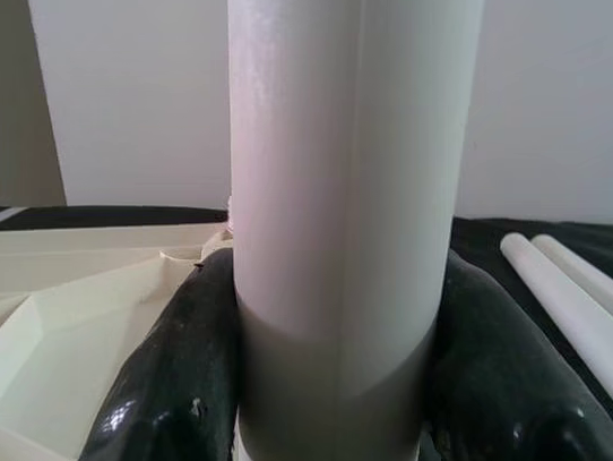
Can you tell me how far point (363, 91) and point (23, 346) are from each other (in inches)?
12.44

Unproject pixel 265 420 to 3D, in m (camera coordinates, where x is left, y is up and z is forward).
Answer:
(0.007, -0.031, 0.073)

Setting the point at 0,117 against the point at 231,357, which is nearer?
the point at 231,357

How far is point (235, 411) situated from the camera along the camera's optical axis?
70 millimetres

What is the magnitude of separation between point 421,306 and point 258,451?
39mm

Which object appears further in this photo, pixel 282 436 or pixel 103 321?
pixel 103 321

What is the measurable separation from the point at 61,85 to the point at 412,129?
655 mm

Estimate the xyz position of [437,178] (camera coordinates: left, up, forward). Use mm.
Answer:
(-18, 7, 62)

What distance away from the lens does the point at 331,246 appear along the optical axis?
0.06 m

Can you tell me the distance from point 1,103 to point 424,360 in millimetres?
946

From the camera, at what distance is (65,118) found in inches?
23.71

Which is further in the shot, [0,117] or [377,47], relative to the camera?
[0,117]

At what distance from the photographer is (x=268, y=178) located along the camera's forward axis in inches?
2.44

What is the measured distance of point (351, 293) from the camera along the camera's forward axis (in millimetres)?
61

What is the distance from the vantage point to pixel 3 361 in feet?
0.88

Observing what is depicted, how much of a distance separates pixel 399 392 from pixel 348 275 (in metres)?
0.02

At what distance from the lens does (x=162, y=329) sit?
2.51 inches

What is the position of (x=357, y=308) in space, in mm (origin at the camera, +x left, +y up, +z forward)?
(-7, -10, 62)

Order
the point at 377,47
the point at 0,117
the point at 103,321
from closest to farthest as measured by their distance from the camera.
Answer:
the point at 377,47 < the point at 103,321 < the point at 0,117

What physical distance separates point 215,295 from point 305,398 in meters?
0.02

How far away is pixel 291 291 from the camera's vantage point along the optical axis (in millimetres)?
63

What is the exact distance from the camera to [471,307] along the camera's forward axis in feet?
0.22

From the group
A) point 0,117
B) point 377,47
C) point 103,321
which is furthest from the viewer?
point 0,117
